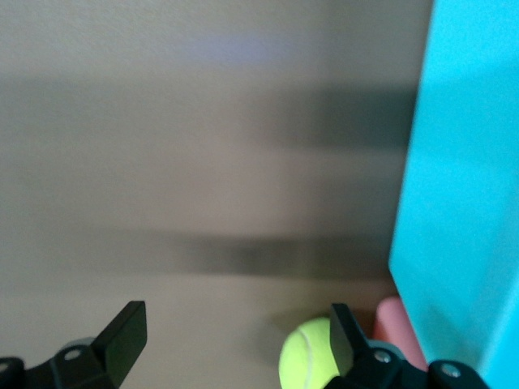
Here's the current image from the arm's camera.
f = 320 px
Q: Give the distance from the end effector fingertips to the ball at x=308, y=360. Measure in centimeters. Number only.
A: 6.5
